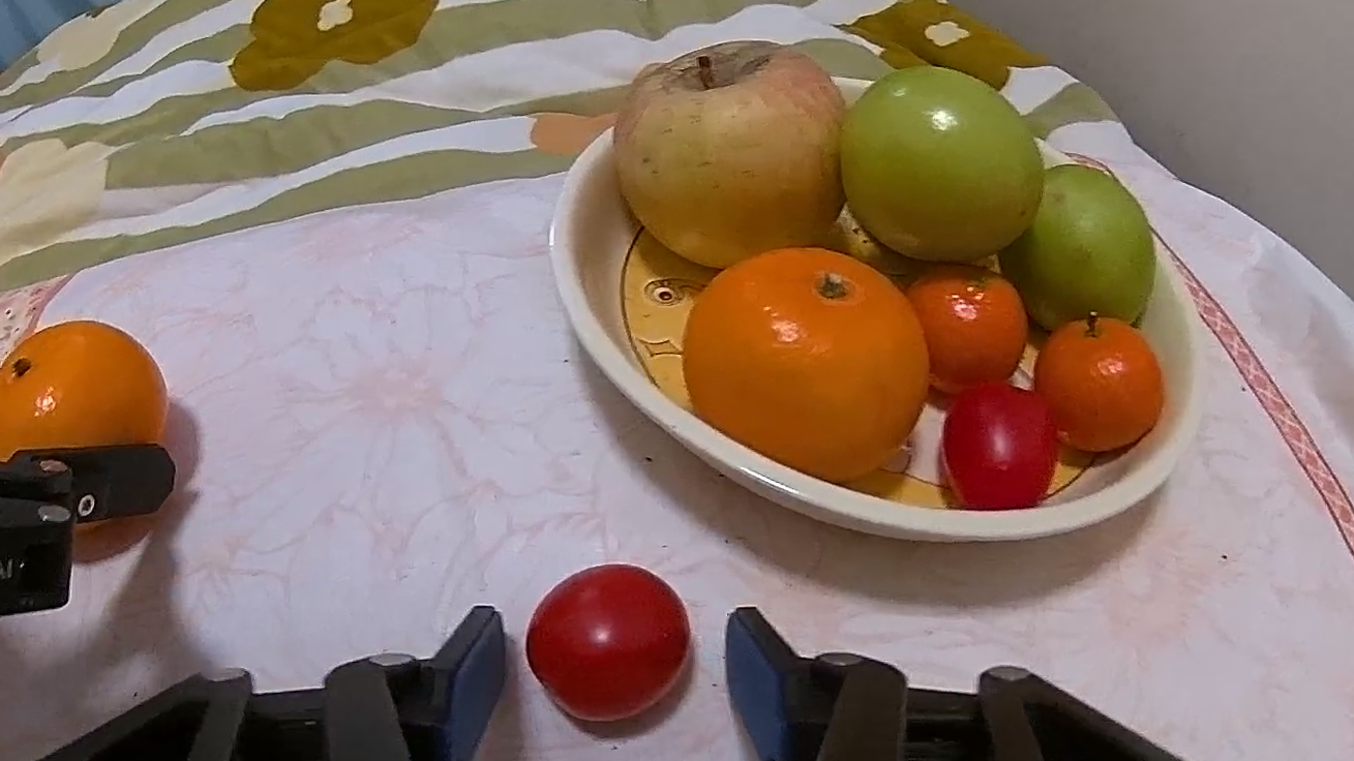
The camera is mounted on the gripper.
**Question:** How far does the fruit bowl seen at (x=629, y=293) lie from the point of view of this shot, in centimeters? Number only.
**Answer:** 22.5

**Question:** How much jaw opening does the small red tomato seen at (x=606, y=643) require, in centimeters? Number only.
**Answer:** 2.8

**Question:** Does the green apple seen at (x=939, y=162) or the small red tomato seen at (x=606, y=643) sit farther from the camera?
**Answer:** green apple

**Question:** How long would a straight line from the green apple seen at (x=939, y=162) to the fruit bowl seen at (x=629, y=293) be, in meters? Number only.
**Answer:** 0.097

